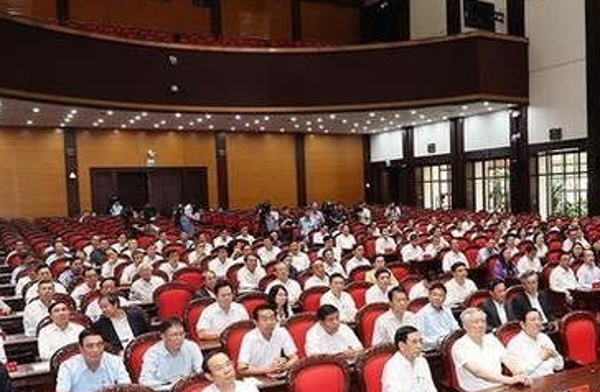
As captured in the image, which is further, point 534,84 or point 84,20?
point 84,20

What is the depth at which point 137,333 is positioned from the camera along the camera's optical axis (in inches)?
283

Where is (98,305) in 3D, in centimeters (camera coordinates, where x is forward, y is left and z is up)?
(756, 205, -115)

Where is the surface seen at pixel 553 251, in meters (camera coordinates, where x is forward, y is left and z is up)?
(11.49, -4.26, -0.92)

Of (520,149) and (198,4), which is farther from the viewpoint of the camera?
(198,4)

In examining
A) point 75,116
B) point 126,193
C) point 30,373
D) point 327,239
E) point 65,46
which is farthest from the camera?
point 126,193

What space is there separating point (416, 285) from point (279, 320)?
239cm

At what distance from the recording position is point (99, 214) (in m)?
25.7

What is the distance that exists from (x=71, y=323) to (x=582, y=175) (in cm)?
1700

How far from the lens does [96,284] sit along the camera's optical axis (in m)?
8.72

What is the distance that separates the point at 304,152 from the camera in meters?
28.8

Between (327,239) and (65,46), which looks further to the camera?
(65,46)

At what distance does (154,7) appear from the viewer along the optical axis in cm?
2744

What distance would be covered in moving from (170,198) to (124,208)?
3284 mm

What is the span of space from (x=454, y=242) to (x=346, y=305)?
19.1 ft

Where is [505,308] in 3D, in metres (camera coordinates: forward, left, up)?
(6.56, -1.97, -1.08)

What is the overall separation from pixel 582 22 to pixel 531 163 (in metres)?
4.53

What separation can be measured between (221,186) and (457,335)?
2215 cm

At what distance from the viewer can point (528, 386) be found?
4.36 meters

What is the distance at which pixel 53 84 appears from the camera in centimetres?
1838

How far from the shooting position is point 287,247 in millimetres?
12846

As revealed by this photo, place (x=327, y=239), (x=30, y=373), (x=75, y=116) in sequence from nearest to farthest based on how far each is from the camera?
(x=30, y=373), (x=327, y=239), (x=75, y=116)

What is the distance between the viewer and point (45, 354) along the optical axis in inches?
249
